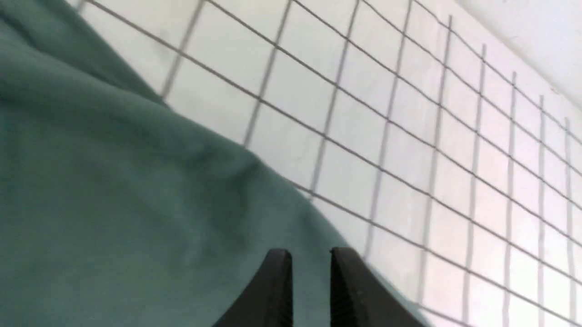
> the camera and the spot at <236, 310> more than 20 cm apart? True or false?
False.
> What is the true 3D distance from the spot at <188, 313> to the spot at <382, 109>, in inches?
That's roughly 7.4 in.
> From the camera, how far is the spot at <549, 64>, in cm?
It's 42.9 cm away.
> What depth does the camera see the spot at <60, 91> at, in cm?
18.2 cm or so.
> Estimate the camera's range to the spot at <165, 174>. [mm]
It's 201 mm away.
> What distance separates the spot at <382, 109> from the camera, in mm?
Maybe 296 mm.
